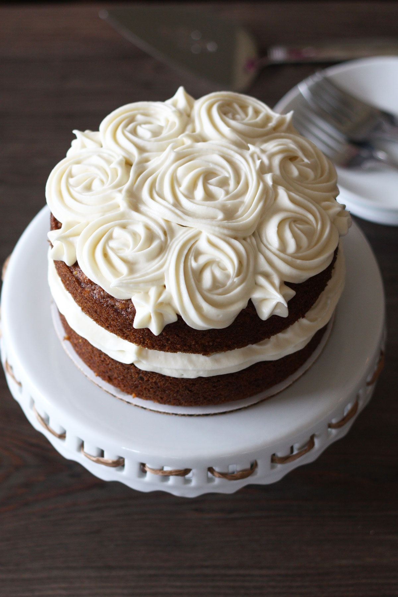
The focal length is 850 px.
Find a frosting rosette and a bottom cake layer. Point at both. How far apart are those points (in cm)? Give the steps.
Frosting rosette: at (203, 187), depth ≈ 43.5 cm
Bottom cake layer: at (190, 385), depth ≈ 45.2 cm
Offset in the image plane ≈ 10.4 cm
Depth offset = 45.2 − 43.5 = 1.7 cm
Distance = √(offset in the image plane² + depth offset²) = √(10.4² + 1.7²) = 10.5 cm
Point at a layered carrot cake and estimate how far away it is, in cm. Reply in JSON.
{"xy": [194, 247], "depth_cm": 42.0}
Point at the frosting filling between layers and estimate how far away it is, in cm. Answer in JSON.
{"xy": [201, 361], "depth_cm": 43.6}
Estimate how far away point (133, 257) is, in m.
0.42
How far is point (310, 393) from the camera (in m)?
0.47
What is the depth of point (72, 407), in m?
0.46
